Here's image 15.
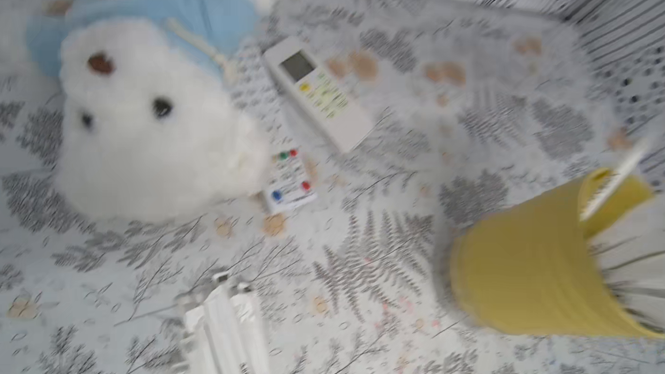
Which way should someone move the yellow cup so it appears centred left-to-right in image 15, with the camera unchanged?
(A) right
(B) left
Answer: (B)
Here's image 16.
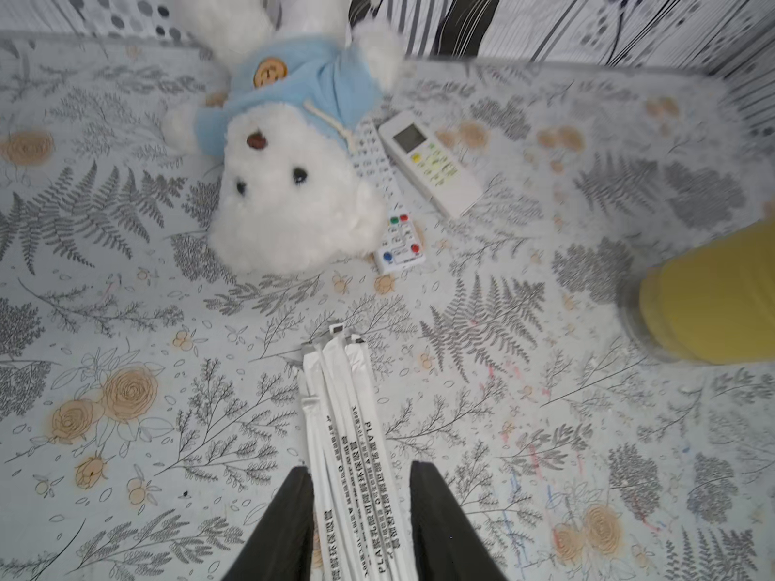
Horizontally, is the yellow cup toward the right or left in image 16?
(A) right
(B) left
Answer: (A)
